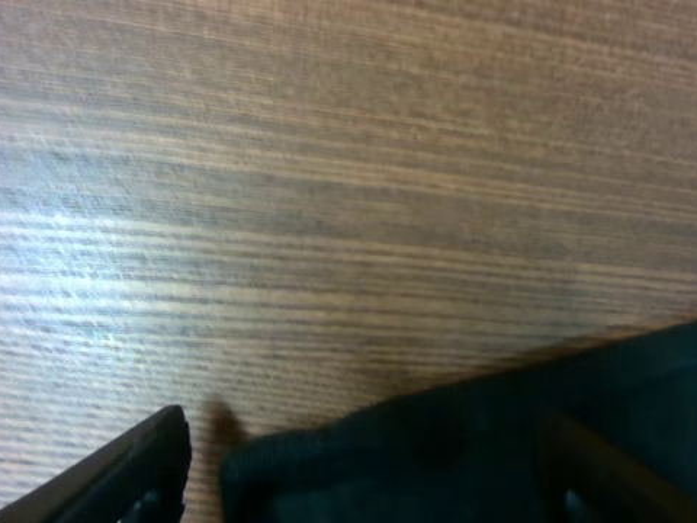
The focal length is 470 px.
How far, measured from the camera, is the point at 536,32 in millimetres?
137

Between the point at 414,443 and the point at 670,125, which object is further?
the point at 670,125

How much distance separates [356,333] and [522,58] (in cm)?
9.3

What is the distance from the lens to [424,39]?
13.2 cm

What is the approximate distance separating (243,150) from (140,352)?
55 millimetres

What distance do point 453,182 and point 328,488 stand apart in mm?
84

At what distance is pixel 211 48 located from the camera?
4.89 inches

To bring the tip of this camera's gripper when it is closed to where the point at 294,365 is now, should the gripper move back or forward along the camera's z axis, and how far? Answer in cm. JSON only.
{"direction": "forward", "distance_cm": 2.1}

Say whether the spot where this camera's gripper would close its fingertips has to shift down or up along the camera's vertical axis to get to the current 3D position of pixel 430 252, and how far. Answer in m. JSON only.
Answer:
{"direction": "up", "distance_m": 0.036}

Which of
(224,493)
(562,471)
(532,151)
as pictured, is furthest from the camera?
(532,151)

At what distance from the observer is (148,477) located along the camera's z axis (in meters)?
0.08

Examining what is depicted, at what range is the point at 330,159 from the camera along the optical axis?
124 mm

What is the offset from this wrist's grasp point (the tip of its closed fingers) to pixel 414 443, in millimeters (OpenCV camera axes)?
(13, 10, 19)

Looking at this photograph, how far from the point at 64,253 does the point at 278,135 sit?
0.06 metres

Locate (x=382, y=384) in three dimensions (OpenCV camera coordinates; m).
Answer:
(0.009, 0.031, 0.118)

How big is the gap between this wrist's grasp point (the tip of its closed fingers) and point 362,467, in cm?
2.2

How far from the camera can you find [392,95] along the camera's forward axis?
5.07 inches

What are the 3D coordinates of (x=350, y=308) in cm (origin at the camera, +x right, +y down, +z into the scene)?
(0.1, 1.2, 11.9)

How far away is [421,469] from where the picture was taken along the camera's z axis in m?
0.11

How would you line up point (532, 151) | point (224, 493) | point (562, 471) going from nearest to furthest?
point (562, 471) → point (224, 493) → point (532, 151)

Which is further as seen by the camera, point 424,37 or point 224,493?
point 424,37

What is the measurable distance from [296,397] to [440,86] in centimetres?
9.2

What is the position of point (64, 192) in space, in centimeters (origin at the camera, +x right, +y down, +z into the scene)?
(-6.8, -1.6, 11.5)

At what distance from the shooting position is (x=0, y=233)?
0.11 m

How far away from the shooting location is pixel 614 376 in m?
0.12

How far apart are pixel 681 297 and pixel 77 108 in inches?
6.70
